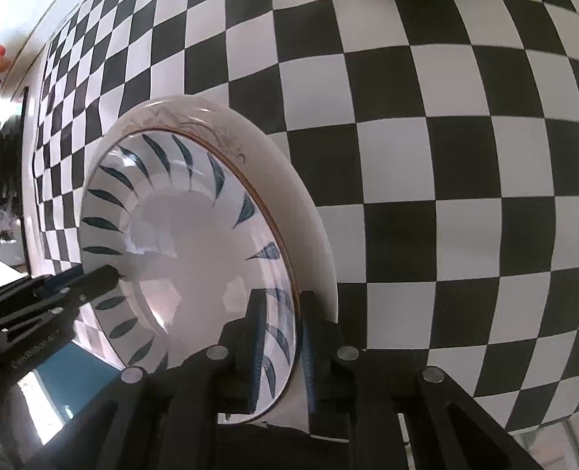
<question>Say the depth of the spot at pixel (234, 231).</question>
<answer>Around 13.3 cm.</answer>
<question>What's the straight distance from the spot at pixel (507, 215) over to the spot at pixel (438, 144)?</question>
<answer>Around 5.3 cm.</answer>
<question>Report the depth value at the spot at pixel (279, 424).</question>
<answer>Around 18.5 cm.</answer>
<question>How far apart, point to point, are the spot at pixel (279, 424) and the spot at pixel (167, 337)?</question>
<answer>Around 11.1 cm.</answer>
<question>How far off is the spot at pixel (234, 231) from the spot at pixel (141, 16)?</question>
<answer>Around 24.1 cm.</answer>
